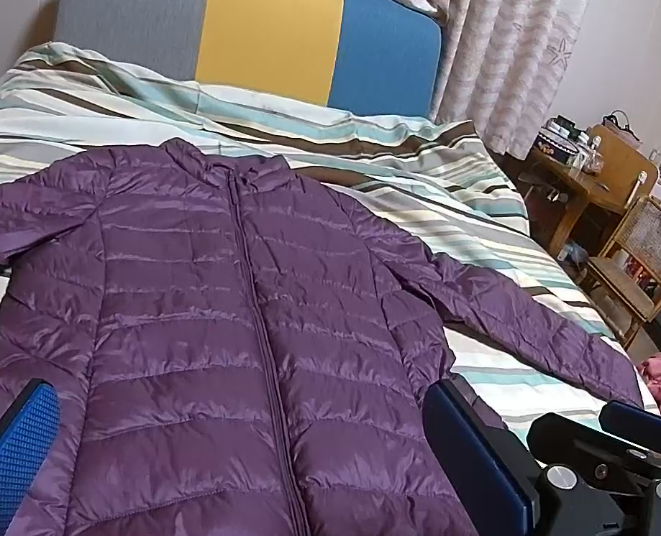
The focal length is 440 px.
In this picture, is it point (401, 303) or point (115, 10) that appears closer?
point (401, 303)

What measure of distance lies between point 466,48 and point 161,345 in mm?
1435

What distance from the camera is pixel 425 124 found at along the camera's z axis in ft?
4.36

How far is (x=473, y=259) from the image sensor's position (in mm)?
676

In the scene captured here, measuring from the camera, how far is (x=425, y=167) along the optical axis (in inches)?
47.18

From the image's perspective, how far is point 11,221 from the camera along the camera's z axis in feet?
1.14

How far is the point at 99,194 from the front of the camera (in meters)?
0.43

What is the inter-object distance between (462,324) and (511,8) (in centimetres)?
134.6

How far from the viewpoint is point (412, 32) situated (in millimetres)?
1234

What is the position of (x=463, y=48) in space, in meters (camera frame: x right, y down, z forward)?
(0.484, -0.732, 1.342)

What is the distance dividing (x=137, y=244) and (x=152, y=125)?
1.213 feet

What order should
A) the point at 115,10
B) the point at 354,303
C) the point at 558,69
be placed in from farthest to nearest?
the point at 558,69 → the point at 115,10 → the point at 354,303

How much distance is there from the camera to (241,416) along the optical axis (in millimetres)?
293

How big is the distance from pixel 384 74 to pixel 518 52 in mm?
650

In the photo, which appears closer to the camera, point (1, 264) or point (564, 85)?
point (1, 264)

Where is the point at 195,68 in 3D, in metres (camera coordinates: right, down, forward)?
(-0.321, -0.503, 0.996)

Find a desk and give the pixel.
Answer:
[594, 182]

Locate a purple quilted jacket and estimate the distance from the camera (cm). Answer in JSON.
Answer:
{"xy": [227, 355], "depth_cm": 33.3}

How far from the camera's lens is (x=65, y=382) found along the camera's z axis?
25.7 centimetres
